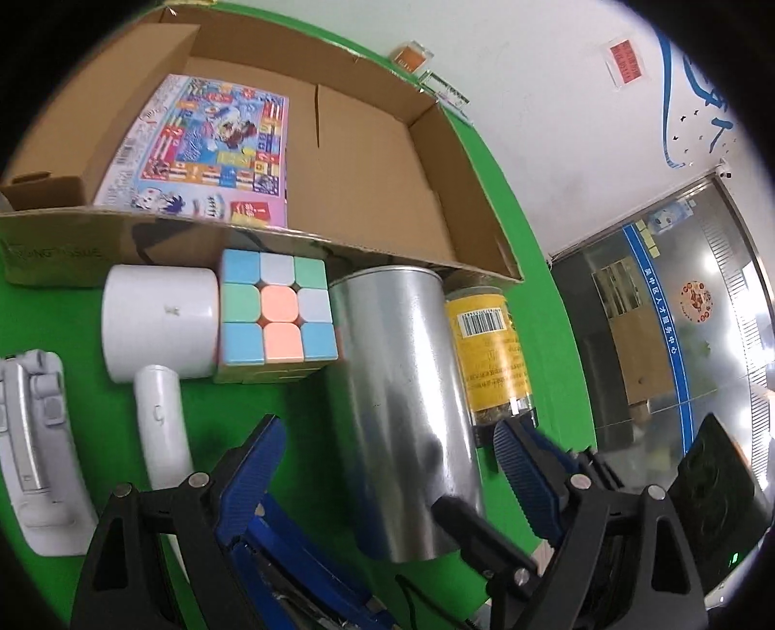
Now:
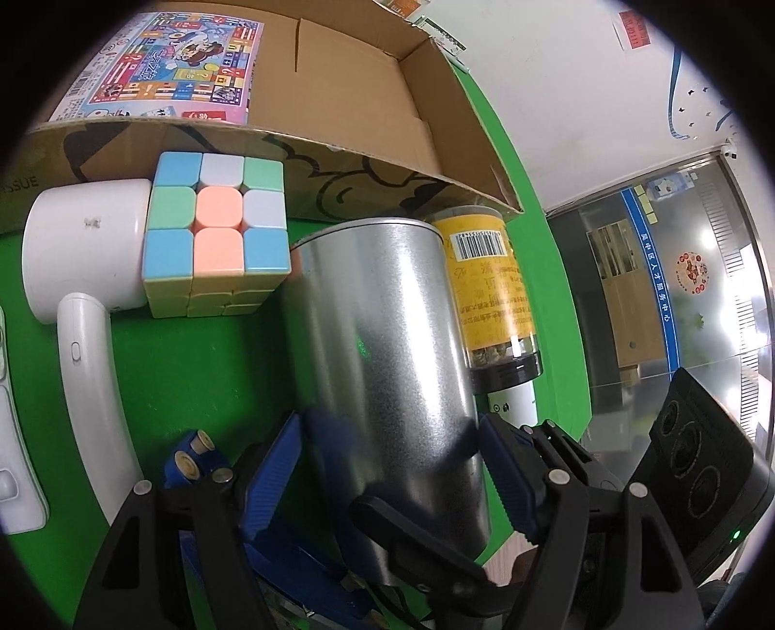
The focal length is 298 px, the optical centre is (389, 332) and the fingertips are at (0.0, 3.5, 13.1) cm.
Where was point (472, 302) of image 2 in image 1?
[475, 371]
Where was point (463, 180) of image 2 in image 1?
[470, 260]
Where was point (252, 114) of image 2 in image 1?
[290, 206]
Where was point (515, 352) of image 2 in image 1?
[513, 411]
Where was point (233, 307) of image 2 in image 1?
[284, 378]
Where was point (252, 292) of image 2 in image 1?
[303, 370]
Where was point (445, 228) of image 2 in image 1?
[453, 308]
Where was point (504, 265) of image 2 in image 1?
[504, 337]
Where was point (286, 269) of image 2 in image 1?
[334, 356]
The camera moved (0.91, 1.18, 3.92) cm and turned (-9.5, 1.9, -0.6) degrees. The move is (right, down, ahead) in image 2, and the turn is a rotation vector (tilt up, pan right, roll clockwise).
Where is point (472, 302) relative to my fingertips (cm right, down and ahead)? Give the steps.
In image 1: (475, 371)
Lens distortion: too large to triangulate
Depth by eye ≈ 17.4 cm
Right of the camera ≈ 5.0 cm
Down from the camera ≈ -1.8 cm
Offset = (right, down, depth) - fingertips = (5.0, -1.8, 17.4) - (0.0, 3.5, 13.1) = (5.0, -5.3, 4.3) cm
Between the fingers? no
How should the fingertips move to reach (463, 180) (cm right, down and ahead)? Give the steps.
In image 1: (470, 260)
Lens distortion: too large to triangulate
Depth by eye ≈ 27.3 cm
Right of the camera ≈ 7.7 cm
Down from the camera ≈ -15.9 cm
Offset = (right, down, depth) - fingertips = (7.7, -15.9, 27.3) - (0.0, 3.5, 13.1) = (7.7, -19.4, 14.2) cm
Between the fingers? no
